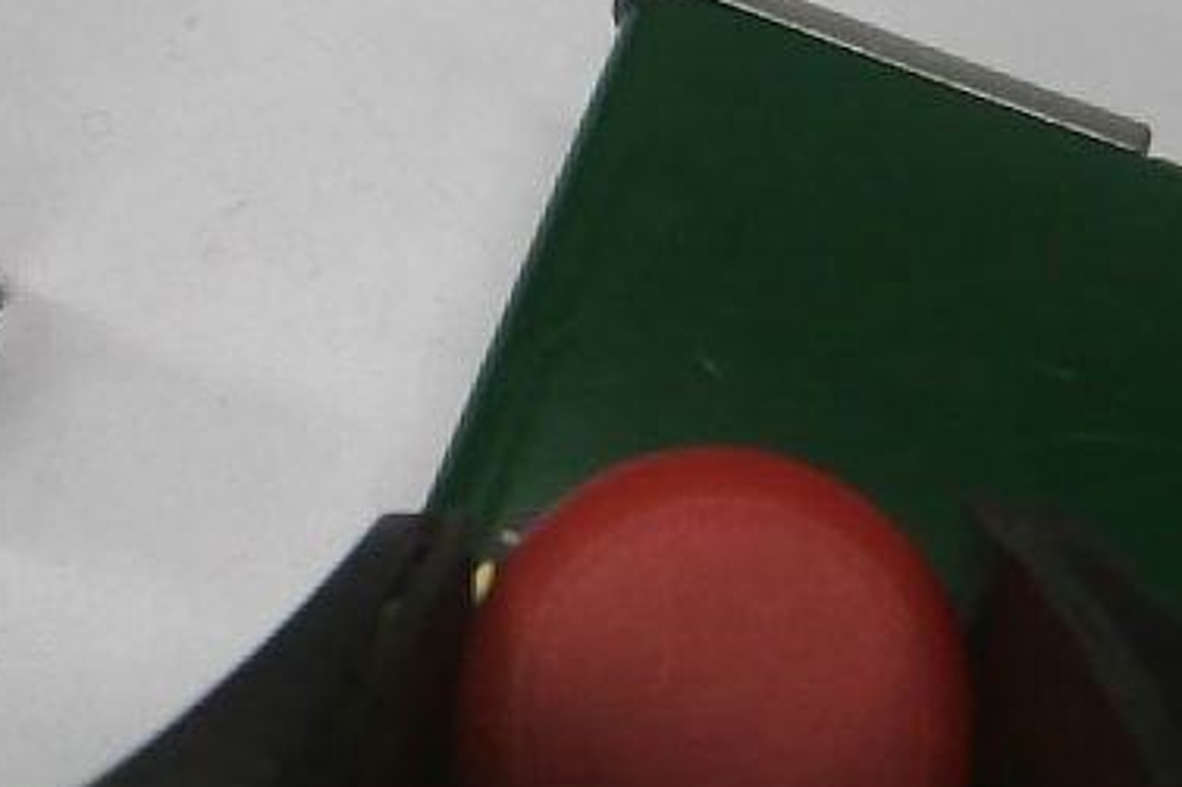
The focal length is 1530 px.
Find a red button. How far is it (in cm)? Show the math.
Pixel: (719, 710)
Edges: (462, 727), (967, 727)
Size in the image = 967 - 462 = 505 px
True size ≈ 3.5 cm
Distance from the camera = focal length · true size / size in the image = 1530 · 3.5 / 505 = 10.6 cm
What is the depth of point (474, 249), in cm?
28.3
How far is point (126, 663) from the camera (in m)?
0.249
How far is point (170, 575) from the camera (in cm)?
25.5
